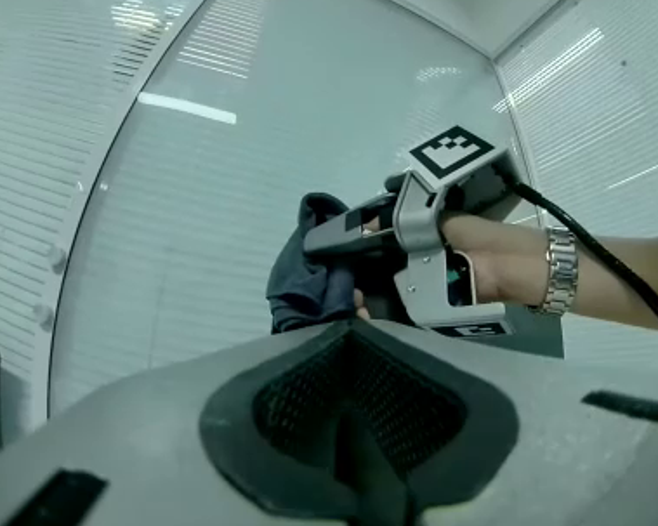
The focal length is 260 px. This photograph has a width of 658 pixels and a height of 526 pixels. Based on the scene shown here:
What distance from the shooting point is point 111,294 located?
1.279 ft

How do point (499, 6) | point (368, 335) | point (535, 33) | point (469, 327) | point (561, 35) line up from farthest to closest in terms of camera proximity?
point (499, 6) > point (535, 33) > point (561, 35) > point (469, 327) > point (368, 335)

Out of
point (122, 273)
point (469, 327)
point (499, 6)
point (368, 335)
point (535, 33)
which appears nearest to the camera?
point (368, 335)

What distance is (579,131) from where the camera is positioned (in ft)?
2.157

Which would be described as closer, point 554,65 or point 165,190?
point 165,190

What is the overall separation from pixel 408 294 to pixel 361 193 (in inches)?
17.48

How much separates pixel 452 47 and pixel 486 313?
1.311 metres

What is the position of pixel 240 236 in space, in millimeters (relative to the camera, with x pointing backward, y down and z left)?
(-480, -45, 166)

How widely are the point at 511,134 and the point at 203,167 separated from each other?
1.192m

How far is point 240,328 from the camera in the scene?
0.465 m

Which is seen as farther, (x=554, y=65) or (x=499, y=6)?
(x=499, y=6)

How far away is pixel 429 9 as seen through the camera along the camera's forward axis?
83.6cm

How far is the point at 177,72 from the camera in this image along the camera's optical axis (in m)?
0.446

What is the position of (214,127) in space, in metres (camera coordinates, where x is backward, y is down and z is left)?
(-0.473, -0.273, 0.247)

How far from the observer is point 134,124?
411 millimetres

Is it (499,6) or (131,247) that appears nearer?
(131,247)

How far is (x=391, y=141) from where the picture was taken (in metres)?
0.640

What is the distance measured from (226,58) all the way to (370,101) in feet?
1.349

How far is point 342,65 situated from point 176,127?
0.505m

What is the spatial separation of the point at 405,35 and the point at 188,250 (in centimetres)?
107.3

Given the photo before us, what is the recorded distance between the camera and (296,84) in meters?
0.555

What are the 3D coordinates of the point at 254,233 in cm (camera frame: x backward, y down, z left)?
(-48.8, -5.3, 14.2)

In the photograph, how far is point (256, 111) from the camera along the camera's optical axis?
0.510 meters
